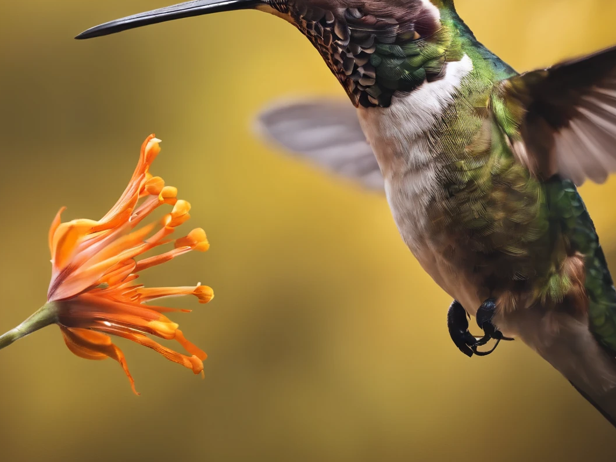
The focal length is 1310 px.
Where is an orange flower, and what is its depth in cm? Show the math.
Pixel: (116, 271)
Endpoints: (132, 390), (150, 135)
Size in the image = √((150 − 132)² + (390 − 135)²) = 256 px
Physical size ≈ 2.5 cm
Distance from the camera = focal length × physical size / size in the image = 1310 × 2.5 / 256 = 12.8 cm
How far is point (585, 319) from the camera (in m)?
0.143
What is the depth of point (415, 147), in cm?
13.3
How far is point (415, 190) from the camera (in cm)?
13.4
